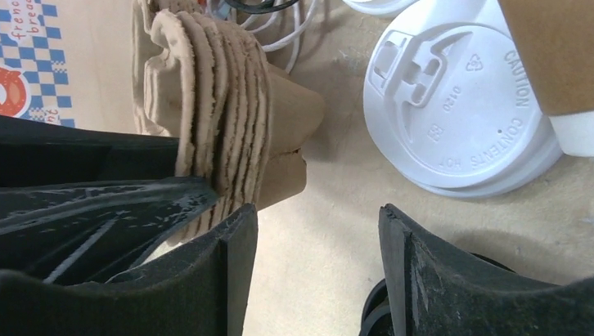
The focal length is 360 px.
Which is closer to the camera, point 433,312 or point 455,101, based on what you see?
point 433,312

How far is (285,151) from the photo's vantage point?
19.6 centimetres

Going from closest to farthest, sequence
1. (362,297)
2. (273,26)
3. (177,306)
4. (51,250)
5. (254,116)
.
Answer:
(177,306)
(51,250)
(254,116)
(362,297)
(273,26)

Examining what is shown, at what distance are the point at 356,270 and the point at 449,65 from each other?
0.447 ft

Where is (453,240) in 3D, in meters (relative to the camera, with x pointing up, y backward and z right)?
(-0.036, -0.167, 0.077)

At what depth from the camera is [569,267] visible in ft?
0.42

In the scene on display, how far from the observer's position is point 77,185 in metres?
0.12

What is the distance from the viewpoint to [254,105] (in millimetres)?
149

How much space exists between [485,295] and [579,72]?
0.190ft

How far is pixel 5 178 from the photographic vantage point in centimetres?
12.7

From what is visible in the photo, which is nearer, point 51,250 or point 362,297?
point 51,250

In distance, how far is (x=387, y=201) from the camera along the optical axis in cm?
19.8

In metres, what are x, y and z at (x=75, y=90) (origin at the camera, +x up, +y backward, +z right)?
(0.080, -0.383, -0.228)

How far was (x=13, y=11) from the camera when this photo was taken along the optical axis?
36.0cm

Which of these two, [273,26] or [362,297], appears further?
[273,26]

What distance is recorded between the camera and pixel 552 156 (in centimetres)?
12.3

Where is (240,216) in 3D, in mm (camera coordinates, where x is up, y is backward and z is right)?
(-17, -128, -20)

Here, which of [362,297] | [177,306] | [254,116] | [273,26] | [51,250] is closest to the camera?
[177,306]

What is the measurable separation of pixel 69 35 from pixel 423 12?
381 mm

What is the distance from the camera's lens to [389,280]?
0.12 m

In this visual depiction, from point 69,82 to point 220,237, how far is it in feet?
1.19

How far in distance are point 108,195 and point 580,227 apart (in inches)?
6.67
